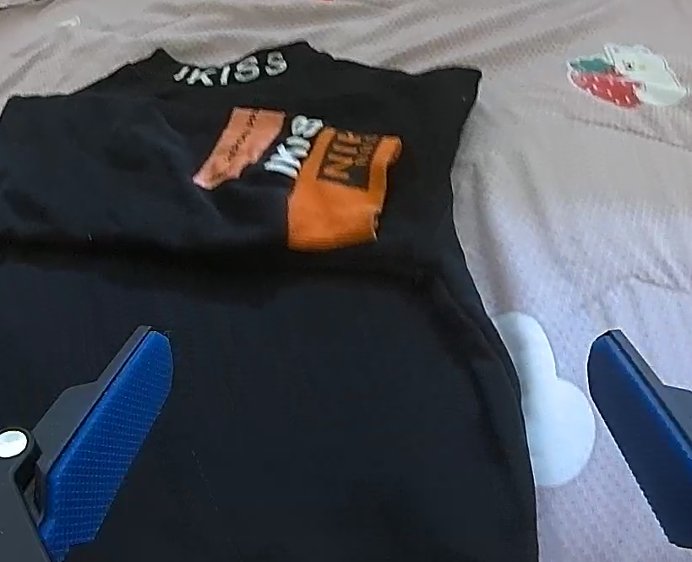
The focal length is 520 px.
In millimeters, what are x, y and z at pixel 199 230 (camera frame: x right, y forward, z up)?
(-82, 283, 27)

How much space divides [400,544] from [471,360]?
0.301ft

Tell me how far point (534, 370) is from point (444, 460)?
62 mm

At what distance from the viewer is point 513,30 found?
391 millimetres

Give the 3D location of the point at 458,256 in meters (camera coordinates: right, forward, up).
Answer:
(0.059, 0.271, 0.012)

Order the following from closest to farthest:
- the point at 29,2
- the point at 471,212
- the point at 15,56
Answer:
the point at 471,212, the point at 15,56, the point at 29,2

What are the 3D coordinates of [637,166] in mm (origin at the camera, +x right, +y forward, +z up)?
(190, 295, 69)

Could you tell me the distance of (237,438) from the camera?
227 mm

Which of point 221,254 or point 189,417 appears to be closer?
point 189,417

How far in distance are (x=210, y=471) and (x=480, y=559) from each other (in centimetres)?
12.0

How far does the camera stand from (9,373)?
249mm

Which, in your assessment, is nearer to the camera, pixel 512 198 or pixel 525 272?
pixel 525 272

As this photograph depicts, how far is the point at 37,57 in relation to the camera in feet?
1.503

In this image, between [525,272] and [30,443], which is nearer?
[30,443]

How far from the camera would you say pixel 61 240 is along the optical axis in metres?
0.293

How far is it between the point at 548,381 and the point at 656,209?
137 millimetres

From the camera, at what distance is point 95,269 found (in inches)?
11.35

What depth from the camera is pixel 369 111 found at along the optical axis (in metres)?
0.337

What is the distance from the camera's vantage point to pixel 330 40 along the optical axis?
413 mm

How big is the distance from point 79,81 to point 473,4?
1.262 feet

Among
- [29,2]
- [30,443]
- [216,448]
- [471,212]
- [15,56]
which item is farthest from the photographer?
[29,2]

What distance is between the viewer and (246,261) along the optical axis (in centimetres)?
28.1

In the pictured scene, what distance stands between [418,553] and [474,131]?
0.264 metres
